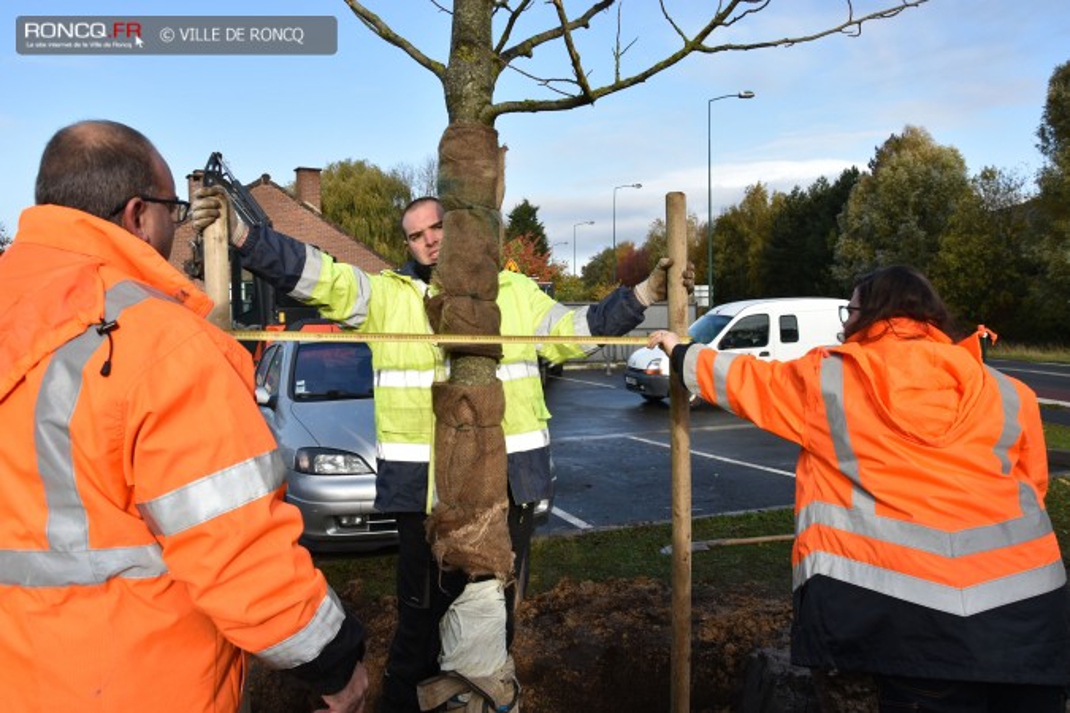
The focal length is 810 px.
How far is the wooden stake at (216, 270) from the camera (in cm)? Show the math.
Edges: (221, 210), (225, 330)
Actual size ≈ 36.8 cm
Size in pixels = sqrt((225 - 221)^2 + (330 - 210)^2) = 120 px
Depth = focal length * actual size / size in pixels = 810 * 36.8 / 120 = 248.4 cm
